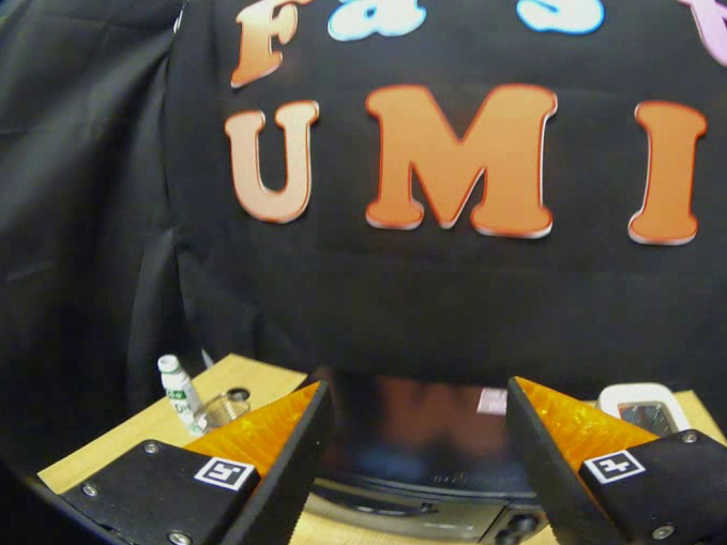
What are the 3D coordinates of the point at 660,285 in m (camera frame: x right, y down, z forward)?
(0.526, 0.042, 0.467)

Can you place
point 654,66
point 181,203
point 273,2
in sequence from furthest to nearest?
point 181,203
point 273,2
point 654,66

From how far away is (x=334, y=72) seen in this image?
604 mm

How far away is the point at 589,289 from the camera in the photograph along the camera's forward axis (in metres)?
0.530

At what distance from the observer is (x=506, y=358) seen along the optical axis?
63.6 centimetres

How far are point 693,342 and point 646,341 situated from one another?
0.121 metres

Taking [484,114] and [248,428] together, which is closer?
[248,428]

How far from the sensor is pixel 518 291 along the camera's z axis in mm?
589

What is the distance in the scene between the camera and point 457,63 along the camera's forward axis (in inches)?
19.88

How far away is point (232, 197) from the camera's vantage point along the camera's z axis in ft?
2.696

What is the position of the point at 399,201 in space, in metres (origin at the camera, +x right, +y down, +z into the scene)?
(0.065, -0.149, 0.630)

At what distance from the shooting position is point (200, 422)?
467 mm

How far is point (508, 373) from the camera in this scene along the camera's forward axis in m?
0.644

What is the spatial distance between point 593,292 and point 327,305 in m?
0.552

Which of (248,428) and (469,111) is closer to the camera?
(248,428)

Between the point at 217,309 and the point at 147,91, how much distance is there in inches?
31.00

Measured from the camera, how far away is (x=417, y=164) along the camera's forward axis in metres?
0.594

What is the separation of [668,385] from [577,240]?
444 millimetres

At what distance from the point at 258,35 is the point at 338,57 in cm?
27.6

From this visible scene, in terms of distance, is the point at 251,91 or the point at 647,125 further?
the point at 251,91

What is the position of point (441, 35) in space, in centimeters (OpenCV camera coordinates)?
(12.8, -50.2, 49.8)

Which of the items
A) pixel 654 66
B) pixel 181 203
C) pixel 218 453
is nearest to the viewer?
pixel 218 453

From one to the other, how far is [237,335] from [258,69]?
0.817 metres
